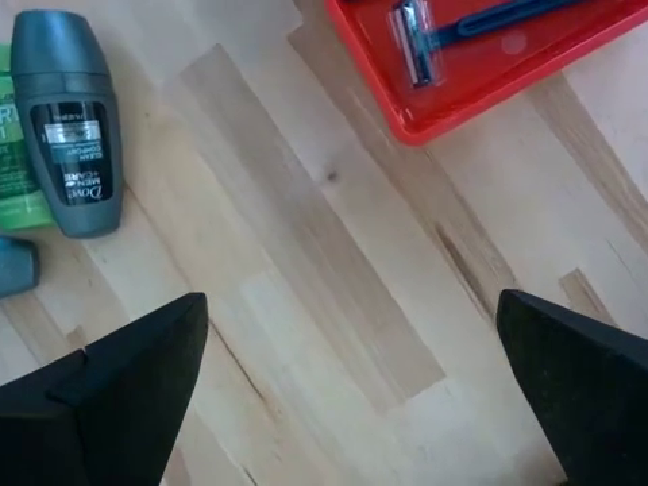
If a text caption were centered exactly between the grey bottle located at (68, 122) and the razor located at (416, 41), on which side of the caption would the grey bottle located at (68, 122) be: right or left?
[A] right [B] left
[B]
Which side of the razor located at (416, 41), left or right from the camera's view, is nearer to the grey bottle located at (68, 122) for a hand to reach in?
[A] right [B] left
[B]
